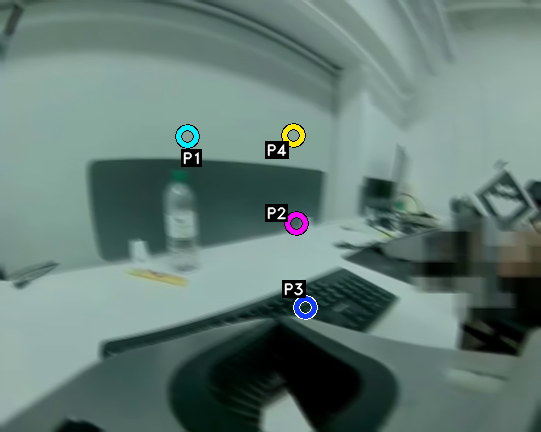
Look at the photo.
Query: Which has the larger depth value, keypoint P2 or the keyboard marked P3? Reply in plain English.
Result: Keypoint P2.
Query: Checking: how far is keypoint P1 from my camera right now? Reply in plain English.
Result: The camera is 27.1 inches from keypoint P1.
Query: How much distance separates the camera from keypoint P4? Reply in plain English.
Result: It's about 39.4 inches away.
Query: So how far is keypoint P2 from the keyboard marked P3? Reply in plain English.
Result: roughly 19.3 inches
